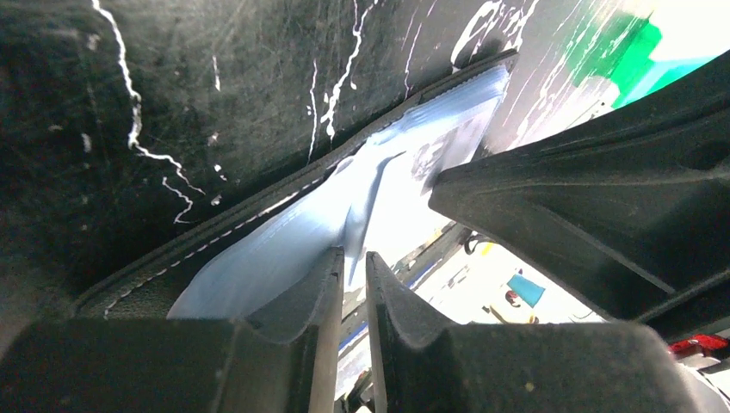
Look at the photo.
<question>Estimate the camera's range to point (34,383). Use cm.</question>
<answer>3.0 centimeters.</answer>
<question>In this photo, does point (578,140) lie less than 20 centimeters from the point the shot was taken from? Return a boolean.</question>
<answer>True</answer>
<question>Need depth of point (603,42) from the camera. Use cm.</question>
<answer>28.0 centimeters.</answer>
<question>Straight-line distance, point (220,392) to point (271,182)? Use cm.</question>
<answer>6.5 centimeters.</answer>
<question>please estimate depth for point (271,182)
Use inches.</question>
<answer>3.6 inches.</answer>
